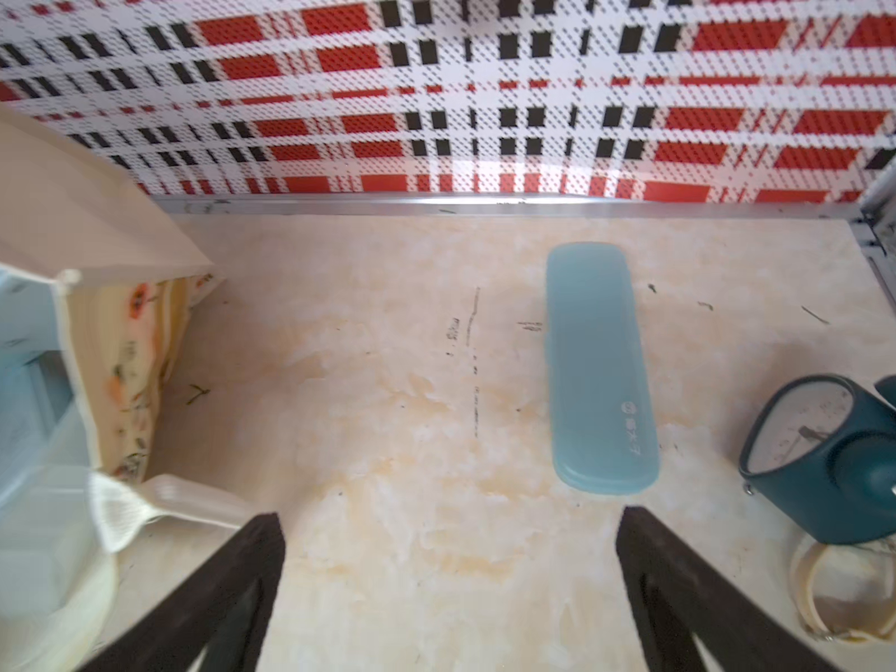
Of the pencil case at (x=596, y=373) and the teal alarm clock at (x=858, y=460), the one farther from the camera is the pencil case.
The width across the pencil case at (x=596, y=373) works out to 7.7 centimeters.
